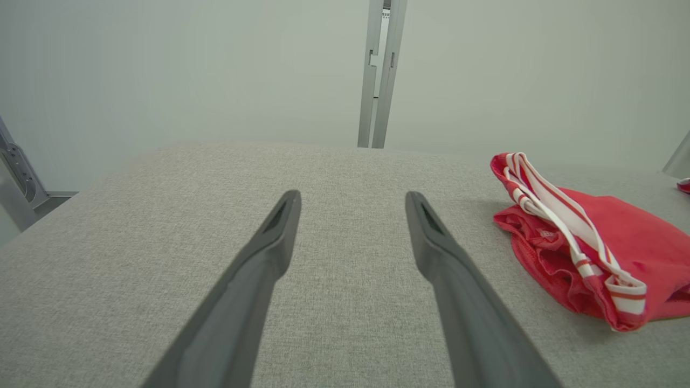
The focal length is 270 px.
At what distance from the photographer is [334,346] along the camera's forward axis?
180mm

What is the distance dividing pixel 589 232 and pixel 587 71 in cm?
73.2

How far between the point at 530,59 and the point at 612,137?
401 millimetres

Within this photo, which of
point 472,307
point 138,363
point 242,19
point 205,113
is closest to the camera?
point 472,307

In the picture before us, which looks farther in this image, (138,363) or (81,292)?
(81,292)

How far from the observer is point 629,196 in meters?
0.374

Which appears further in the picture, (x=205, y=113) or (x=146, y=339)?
(x=205, y=113)

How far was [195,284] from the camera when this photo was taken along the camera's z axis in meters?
0.213

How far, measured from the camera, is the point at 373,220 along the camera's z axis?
0.288 m

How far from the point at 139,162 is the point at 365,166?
35.0 centimetres

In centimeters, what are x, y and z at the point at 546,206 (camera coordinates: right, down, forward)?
(18.5, 2.3, 23.5)

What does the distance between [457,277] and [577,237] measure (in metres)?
0.213

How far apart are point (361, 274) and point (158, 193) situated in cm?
27.1

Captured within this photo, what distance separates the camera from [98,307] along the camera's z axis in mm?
192

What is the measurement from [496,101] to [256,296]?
2.713 feet

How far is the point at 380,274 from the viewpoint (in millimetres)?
230

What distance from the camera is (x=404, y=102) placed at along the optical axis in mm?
725

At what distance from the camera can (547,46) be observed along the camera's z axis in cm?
64.5

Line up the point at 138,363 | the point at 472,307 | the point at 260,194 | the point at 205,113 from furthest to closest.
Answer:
the point at 205,113 > the point at 260,194 > the point at 138,363 > the point at 472,307

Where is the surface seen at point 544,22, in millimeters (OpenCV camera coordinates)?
(486, -384, 618)

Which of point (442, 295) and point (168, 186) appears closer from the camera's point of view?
point (442, 295)

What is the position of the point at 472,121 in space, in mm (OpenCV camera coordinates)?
(366, -171, 749)

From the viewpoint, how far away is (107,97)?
68.8 cm
